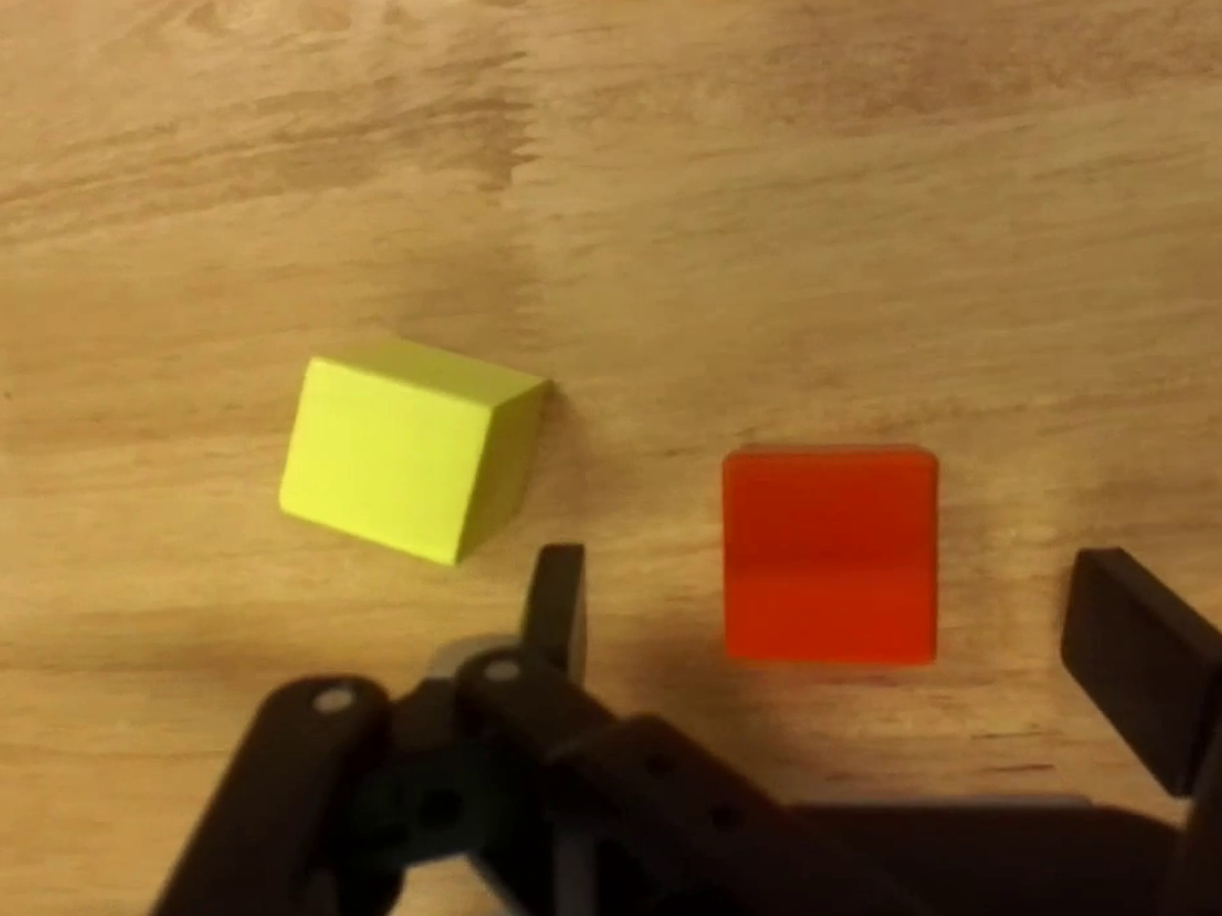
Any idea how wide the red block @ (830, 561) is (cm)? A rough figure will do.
3 cm.
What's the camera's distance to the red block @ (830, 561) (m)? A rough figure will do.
0.14 m.
